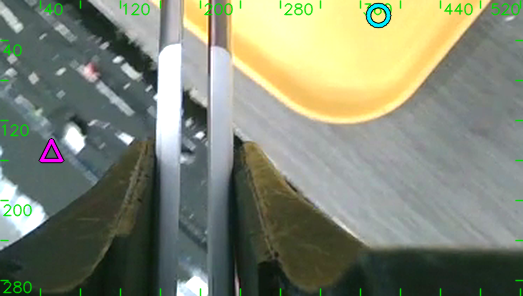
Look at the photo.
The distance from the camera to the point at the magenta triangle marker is 31 cm.
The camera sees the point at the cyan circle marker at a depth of 23 cm.
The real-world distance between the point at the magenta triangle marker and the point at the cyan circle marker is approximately 18 cm.
